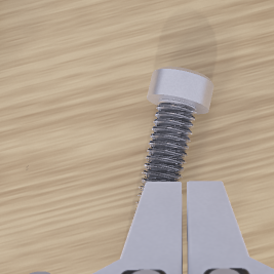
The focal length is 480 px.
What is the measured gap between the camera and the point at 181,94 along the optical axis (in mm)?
219

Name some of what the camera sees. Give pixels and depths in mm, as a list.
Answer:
- bolt (173,119): 224 mm

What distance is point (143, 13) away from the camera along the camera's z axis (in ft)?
0.862

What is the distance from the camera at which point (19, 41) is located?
271 millimetres

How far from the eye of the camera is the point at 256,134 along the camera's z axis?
0.240 m

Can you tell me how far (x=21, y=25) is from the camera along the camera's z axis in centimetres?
27.3

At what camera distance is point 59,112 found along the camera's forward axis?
0.852ft
